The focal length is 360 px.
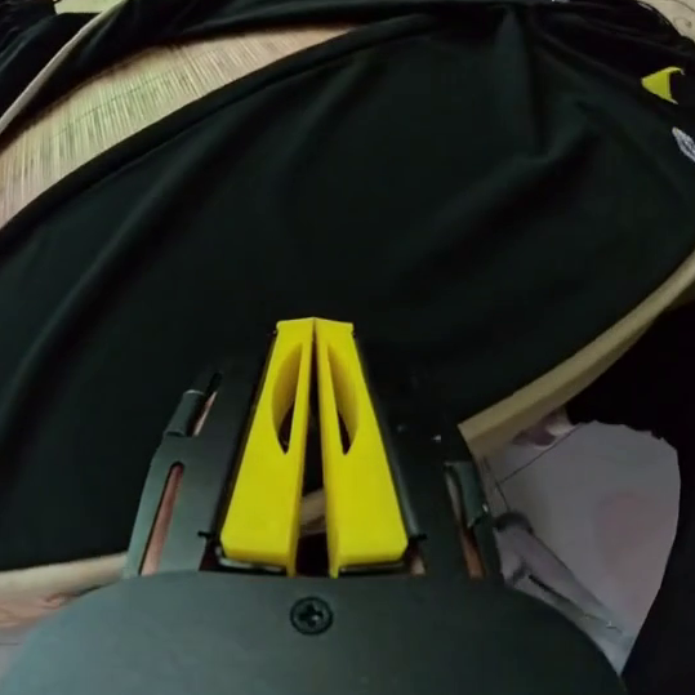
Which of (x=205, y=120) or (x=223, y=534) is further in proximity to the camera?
(x=205, y=120)

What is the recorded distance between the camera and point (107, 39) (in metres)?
0.21

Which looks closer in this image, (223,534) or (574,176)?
(223,534)

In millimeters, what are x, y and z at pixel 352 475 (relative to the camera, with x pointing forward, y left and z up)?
(76, -1, -27)

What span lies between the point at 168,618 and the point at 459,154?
236 millimetres

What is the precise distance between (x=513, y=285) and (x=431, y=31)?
22.7cm

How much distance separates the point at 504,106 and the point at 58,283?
30.7 centimetres

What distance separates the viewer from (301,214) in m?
0.19

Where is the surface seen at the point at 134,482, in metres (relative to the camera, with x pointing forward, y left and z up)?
(0.145, 0.098, -0.065)

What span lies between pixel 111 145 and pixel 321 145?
0.16 metres

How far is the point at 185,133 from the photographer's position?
0.20m

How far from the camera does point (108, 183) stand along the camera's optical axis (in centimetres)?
18.7

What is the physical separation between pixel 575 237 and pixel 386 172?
0.374 feet

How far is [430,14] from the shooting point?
22.5cm

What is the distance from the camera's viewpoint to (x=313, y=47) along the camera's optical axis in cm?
21.4

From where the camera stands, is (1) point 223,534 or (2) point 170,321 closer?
(1) point 223,534

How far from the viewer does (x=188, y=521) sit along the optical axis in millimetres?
62

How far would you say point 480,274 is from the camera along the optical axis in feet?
0.57

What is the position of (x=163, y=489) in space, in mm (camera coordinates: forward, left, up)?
(68, 39, -31)

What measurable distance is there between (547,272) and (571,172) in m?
0.08

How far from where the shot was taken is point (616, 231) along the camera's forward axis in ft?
0.58
